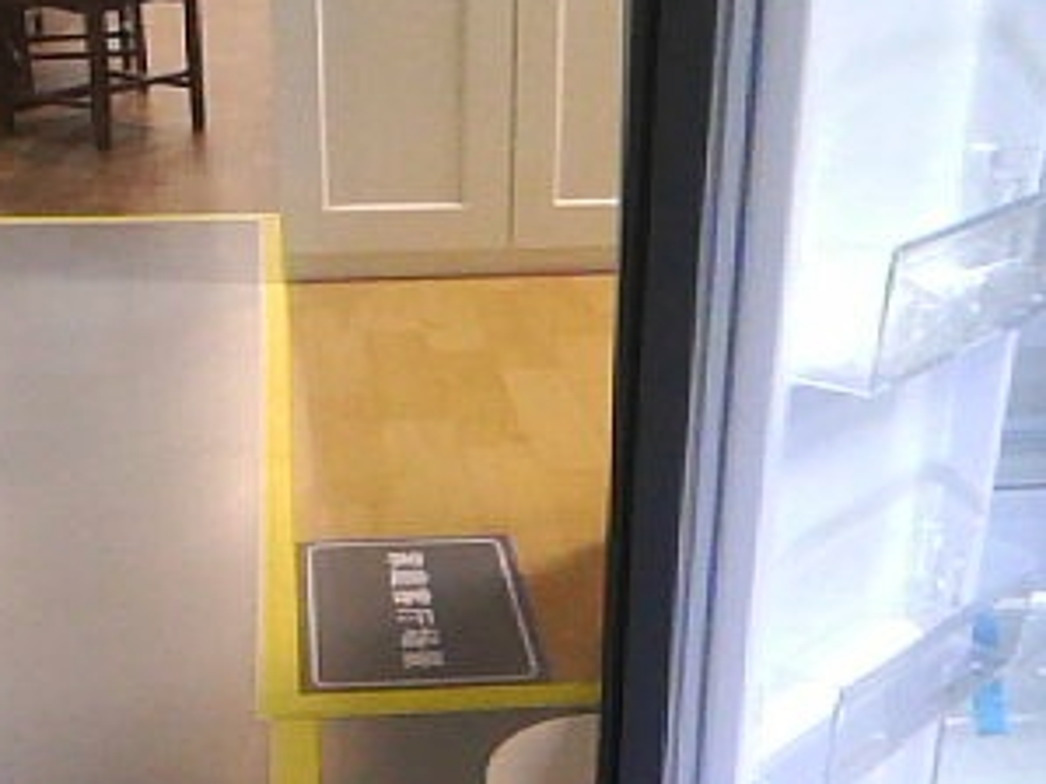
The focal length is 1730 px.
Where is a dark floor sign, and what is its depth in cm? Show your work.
Pixel: (418, 607)
Edges: (307, 615), (527, 608)
Span in the image = √((527 - 307)² + (615 - 608)²) = 220 px
True span ≈ 28.7 cm
Distance = focal length × true span / span in the image = 1730 × 28.7 / 220 = 225.7 cm
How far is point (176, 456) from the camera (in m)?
2.75
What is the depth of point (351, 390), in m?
3.05
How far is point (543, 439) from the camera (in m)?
2.82
